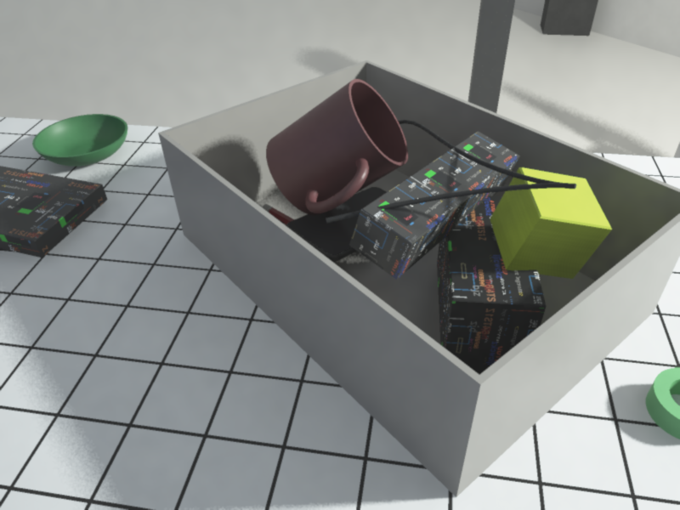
Range to the surface at x=667, y=320? Round it. Tell me briefly.

0.50m, roughly.

Please estimate how far the cube at x=549, y=226 lies from the box at x=484, y=293. Round it. Tell me briefly.

Around 0.06m, point to point.

Give me the depth of the surface at x=489, y=200. Round it. Answer in a sentence.

The depth is 0.49m.

Which is farther out, the box at x=484, y=293 or the bowl at x=81, y=139? Answer in a sentence.

The farther one is the bowl.

how far is the surface at x=168, y=476 from the bowl at x=81, y=139 in real life
Round it. Tell me briefly.

Around 0.53m, point to point.

Quick one: depth of the surface at x=448, y=362? Round it. Tell me briefly.

Depth: 0.32m.

Depth to the cube at x=549, y=226, please. Round it. Answer in a sentence.

It's 0.39m away.

